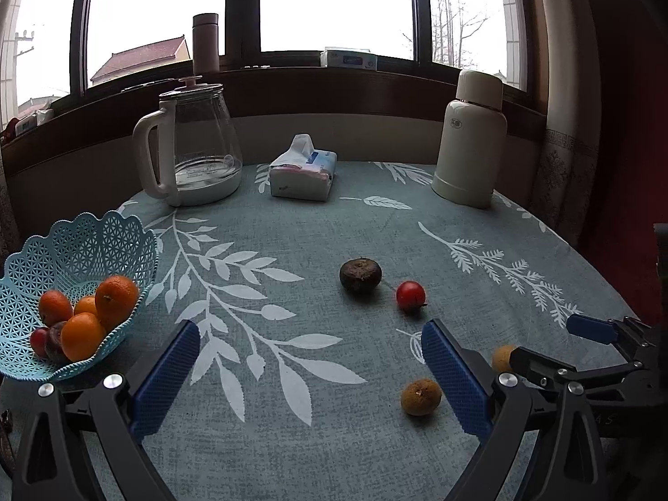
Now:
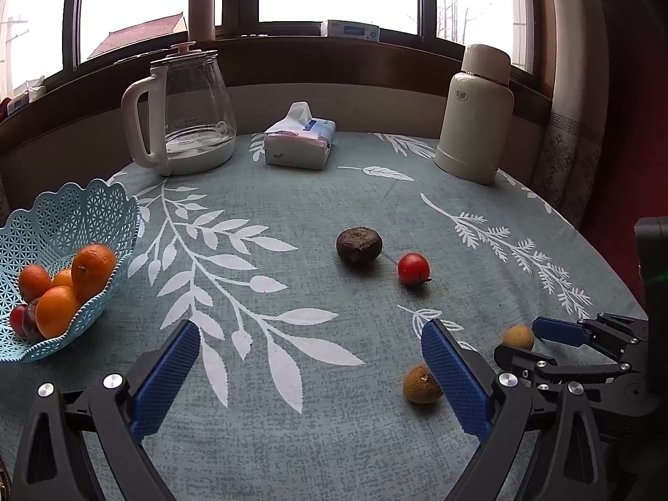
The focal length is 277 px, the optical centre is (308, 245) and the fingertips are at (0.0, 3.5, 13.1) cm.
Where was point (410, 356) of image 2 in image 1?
[408, 374]
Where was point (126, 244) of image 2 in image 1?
[144, 274]
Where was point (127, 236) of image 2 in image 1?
[145, 267]
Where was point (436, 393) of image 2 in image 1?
[431, 405]
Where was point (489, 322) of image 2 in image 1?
[481, 341]
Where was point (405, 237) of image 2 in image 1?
[403, 265]
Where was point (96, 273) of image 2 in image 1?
[120, 303]
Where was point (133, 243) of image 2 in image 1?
[152, 274]
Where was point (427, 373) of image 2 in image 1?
[421, 387]
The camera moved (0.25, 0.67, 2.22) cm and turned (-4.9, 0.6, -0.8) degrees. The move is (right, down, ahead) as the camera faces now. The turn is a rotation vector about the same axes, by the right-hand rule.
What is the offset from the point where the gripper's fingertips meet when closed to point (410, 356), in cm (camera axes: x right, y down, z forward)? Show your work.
In image 1: (408, 374)
Lens distortion: too large to triangulate
Depth ≈ 16.7 cm
Right of the camera ≈ 6.9 cm
Down from the camera ≈ 7.5 cm
Offset = (right, down, depth) − fingertips = (6.9, 7.5, 16.7) − (0.0, 3.5, 13.1) = (6.9, 4.0, 3.6) cm
Is that point where the fingertips would close? no
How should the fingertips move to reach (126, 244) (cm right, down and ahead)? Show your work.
In image 1: (144, 274)
Lens distortion: too large to triangulate
Depth ≈ 20.2 cm
Right of the camera ≈ -15.7 cm
Down from the camera ≈ -0.1 cm
Offset = (right, down, depth) − fingertips = (-15.7, -0.1, 20.2) − (0.0, 3.5, 13.1) = (-15.7, -3.6, 7.1) cm
Is that point where the fingertips would close? no
